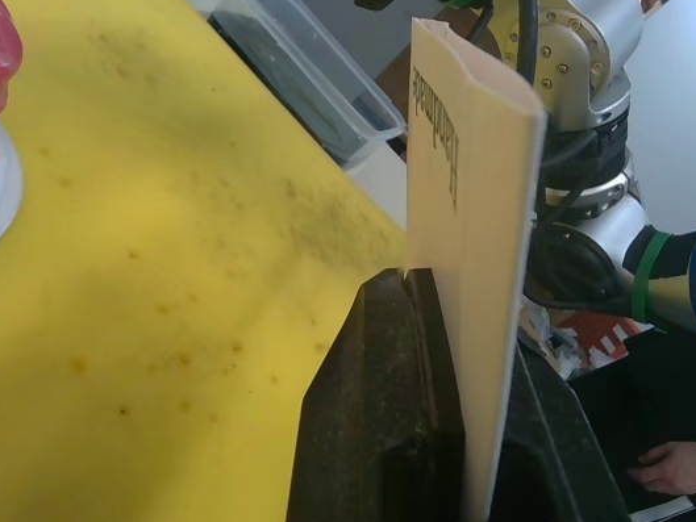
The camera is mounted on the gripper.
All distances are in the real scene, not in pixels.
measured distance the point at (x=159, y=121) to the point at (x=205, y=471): 187 mm
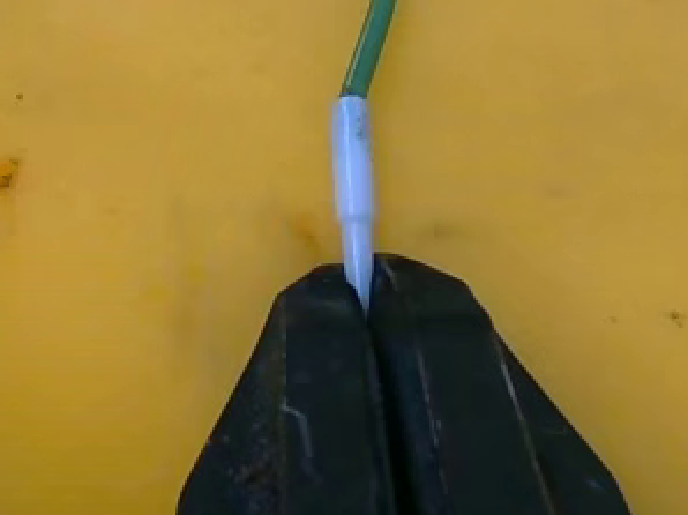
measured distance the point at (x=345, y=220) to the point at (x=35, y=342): 37 mm
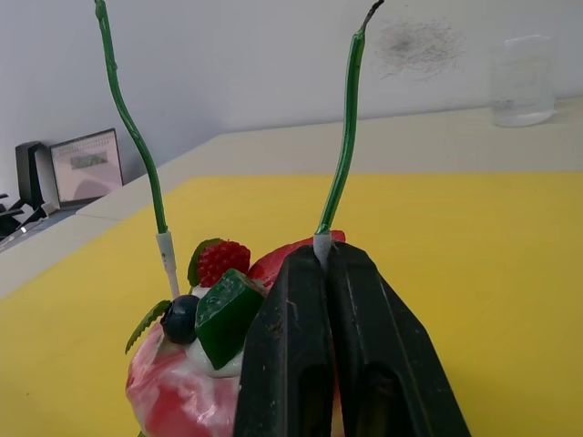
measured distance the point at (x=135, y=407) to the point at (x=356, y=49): 130 mm
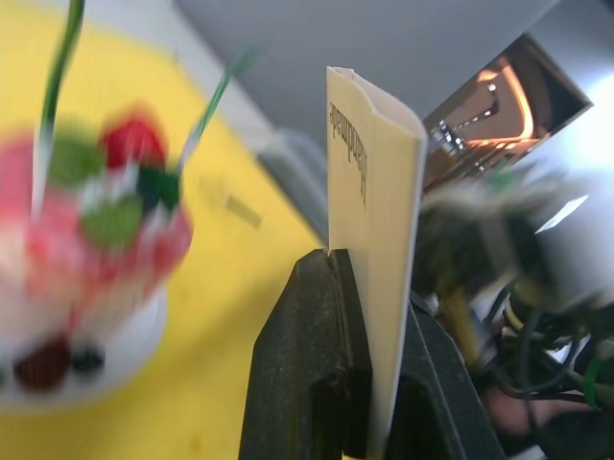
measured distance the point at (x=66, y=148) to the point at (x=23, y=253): 41 mm
